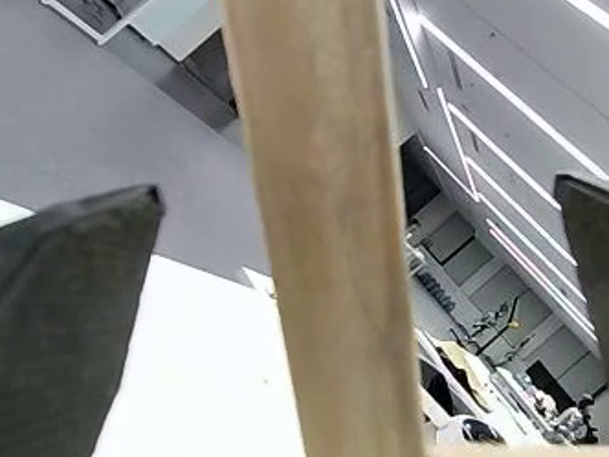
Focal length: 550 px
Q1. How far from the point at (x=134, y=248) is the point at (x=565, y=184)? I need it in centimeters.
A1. roughly 7.2 cm

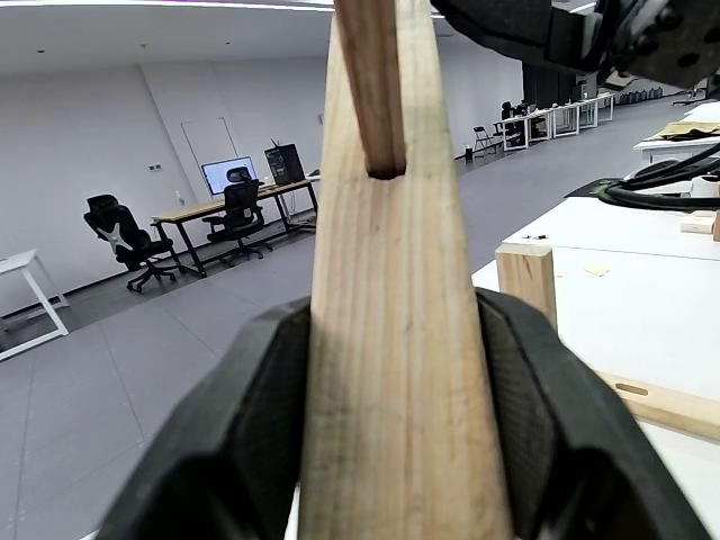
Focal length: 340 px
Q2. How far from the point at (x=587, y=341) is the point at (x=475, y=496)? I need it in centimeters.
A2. roughly 30.0 cm

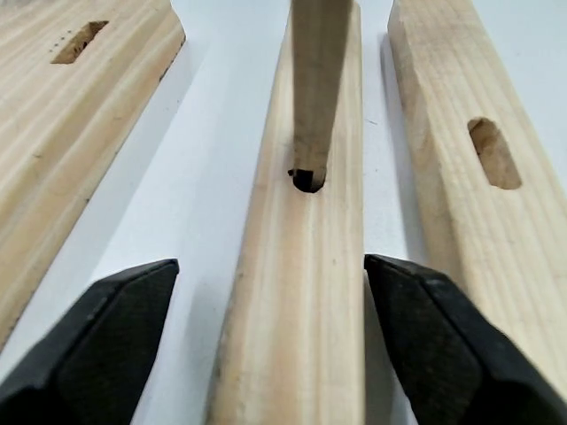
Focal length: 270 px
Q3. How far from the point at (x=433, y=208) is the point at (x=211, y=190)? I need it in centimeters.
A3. roughly 9.4 cm

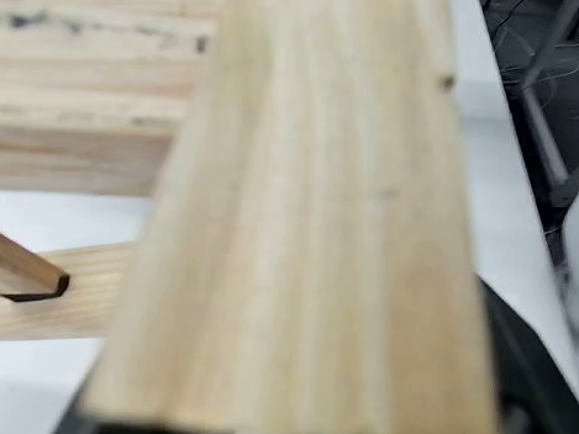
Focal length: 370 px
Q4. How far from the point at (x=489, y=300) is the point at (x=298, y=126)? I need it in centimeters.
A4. roughly 5.1 cm

